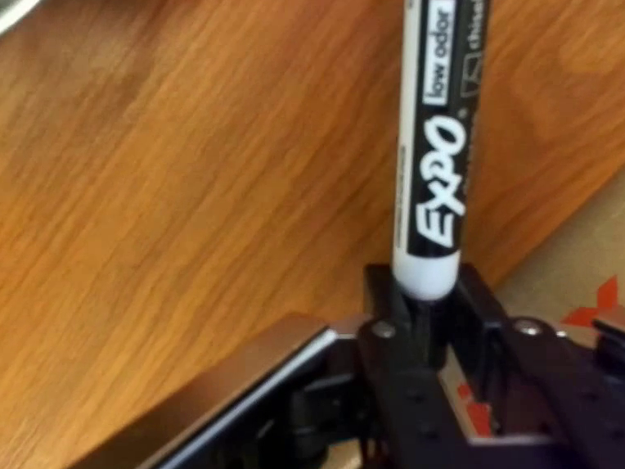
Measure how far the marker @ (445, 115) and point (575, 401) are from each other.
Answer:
6.2 cm
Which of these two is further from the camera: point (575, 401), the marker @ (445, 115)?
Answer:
The marker @ (445, 115)
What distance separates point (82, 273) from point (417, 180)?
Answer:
11.1 cm
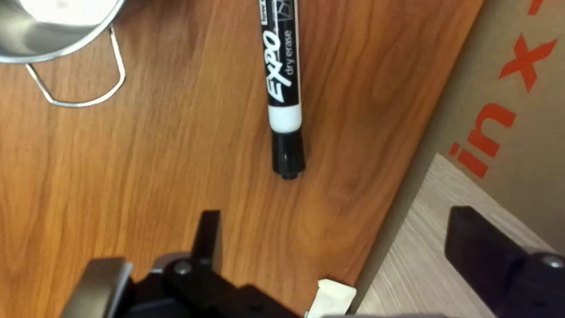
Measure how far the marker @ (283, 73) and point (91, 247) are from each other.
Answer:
15.6 cm
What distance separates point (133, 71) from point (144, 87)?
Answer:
0.9 cm
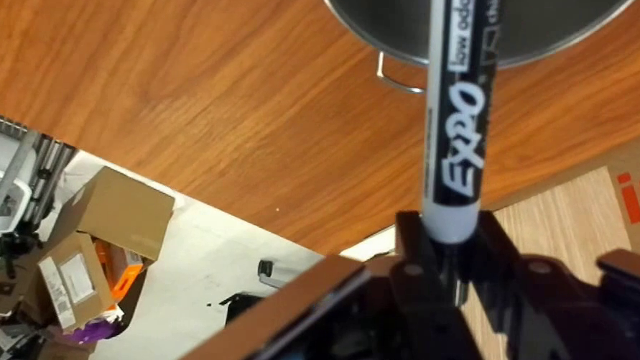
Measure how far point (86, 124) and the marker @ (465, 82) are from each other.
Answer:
26.3 cm
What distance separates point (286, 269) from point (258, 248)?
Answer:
18.6 cm
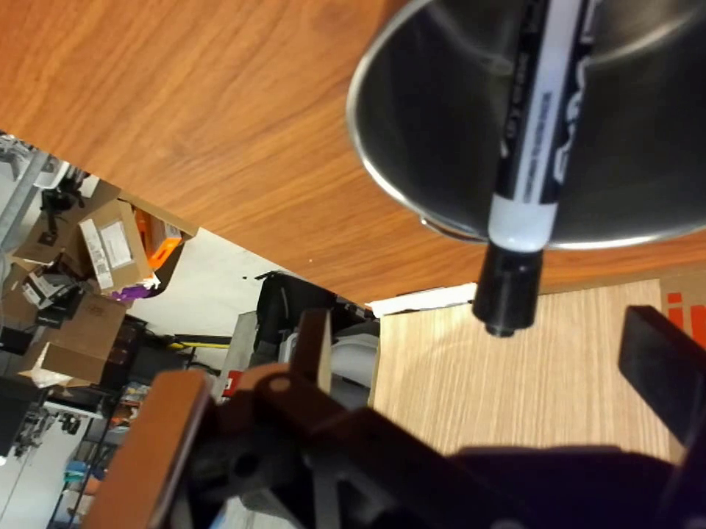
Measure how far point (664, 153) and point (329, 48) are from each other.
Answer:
11.7 cm
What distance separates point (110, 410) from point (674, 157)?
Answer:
427.2 cm
